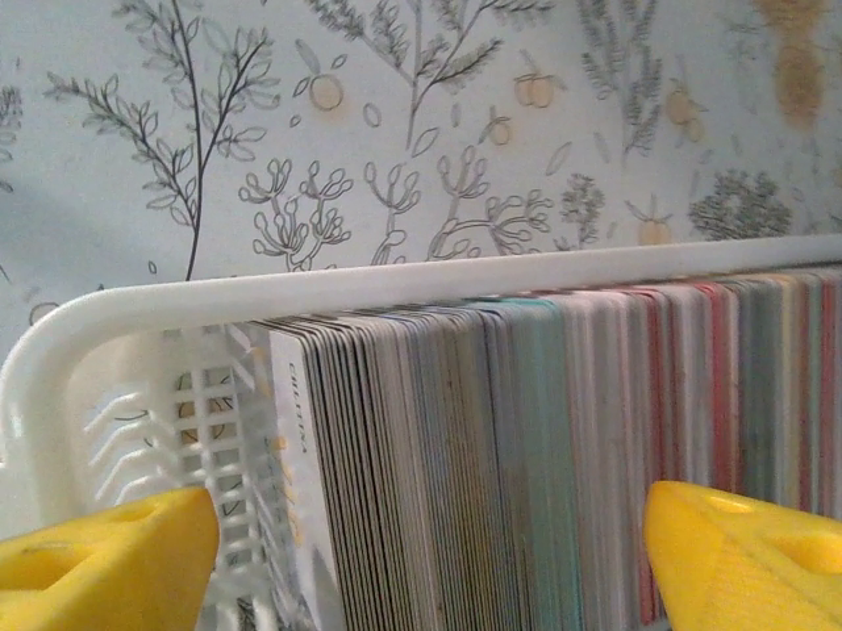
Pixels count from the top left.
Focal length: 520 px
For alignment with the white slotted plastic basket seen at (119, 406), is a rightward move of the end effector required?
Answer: No.
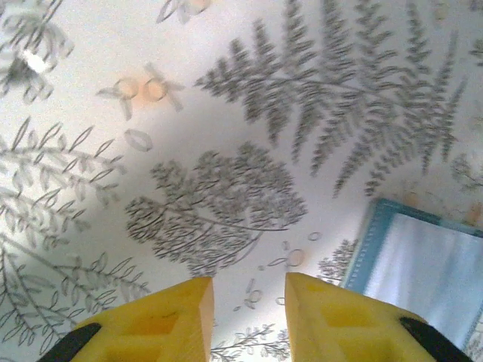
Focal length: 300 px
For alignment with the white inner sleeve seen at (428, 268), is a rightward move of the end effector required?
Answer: Yes.
